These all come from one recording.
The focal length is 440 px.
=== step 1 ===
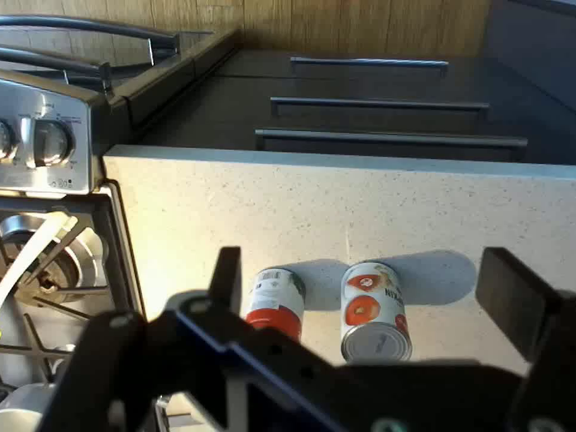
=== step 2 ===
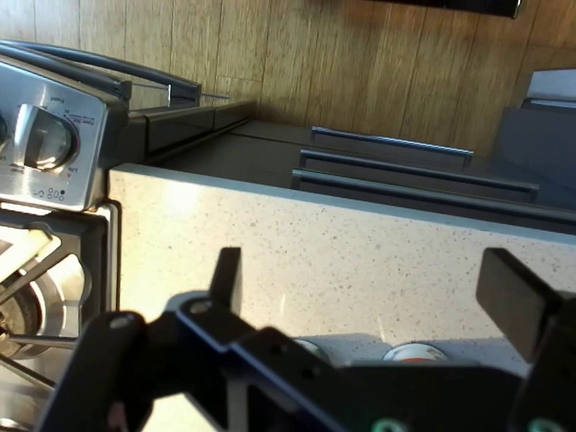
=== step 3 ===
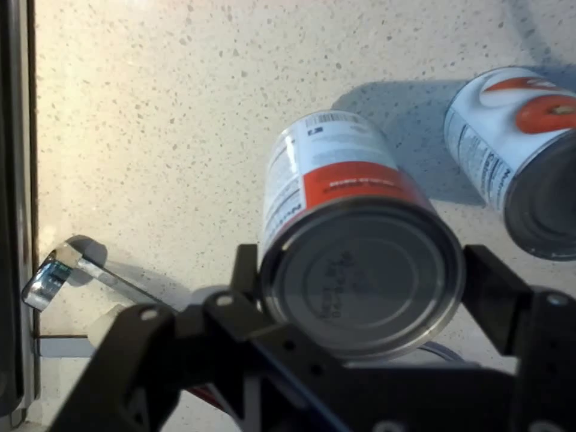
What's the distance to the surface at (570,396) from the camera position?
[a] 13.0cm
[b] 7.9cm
[b] 7.9cm
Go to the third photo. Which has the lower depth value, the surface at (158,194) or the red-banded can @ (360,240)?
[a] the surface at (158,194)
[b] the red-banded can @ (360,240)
[b] the red-banded can @ (360,240)
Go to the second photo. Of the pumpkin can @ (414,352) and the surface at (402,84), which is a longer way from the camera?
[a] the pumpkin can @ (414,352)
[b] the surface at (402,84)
[b] the surface at (402,84)
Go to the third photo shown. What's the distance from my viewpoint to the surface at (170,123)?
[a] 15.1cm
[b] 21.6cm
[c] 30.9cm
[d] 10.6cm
[c] 30.9cm
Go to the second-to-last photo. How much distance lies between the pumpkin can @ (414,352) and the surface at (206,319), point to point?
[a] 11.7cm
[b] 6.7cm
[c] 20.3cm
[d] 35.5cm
[d] 35.5cm
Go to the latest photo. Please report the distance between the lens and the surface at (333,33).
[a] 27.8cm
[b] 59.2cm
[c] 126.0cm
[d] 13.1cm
[a] 27.8cm
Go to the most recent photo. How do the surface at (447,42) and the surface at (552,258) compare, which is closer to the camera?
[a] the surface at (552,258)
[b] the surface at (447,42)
[a] the surface at (552,258)
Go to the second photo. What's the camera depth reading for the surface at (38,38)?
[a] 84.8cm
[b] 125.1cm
[b] 125.1cm
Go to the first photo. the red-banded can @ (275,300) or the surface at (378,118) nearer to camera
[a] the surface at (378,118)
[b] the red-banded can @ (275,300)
[b] the red-banded can @ (275,300)
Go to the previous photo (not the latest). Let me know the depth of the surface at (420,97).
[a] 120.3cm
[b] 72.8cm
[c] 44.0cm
[a] 120.3cm
